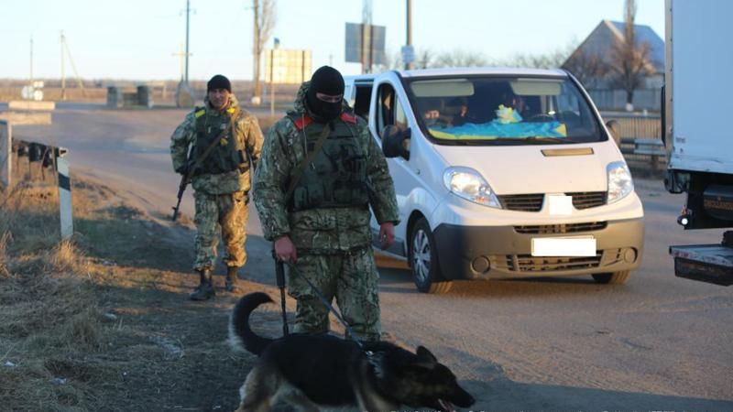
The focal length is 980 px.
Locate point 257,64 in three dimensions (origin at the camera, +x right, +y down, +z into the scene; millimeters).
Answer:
(-7970, -10392, 71938)

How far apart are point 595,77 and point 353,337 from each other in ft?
206

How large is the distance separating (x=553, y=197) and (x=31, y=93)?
7019cm

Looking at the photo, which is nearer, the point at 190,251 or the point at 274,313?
the point at 274,313

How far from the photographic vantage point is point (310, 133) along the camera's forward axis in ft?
16.7

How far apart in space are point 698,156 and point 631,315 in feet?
6.96

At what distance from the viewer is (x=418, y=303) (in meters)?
8.28

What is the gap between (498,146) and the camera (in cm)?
859

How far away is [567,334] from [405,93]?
309 cm

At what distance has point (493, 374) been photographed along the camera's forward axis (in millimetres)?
5996

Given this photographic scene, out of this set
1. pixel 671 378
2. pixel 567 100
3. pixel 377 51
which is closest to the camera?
pixel 671 378

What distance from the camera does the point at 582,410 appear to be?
17.2 feet

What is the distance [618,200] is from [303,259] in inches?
162

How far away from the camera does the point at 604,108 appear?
198 feet

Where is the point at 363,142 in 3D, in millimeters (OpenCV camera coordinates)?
(-17, -337, 5180)

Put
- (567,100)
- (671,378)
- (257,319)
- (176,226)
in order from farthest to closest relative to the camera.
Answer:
(176,226), (567,100), (257,319), (671,378)

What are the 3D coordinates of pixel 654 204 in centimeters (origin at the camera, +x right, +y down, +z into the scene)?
(467, -2, 1590)

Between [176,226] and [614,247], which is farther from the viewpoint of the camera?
[176,226]

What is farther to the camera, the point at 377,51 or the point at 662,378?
the point at 377,51

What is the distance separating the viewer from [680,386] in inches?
223

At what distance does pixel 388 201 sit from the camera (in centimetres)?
530

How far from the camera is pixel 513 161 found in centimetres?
834

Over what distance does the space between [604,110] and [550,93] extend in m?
48.7
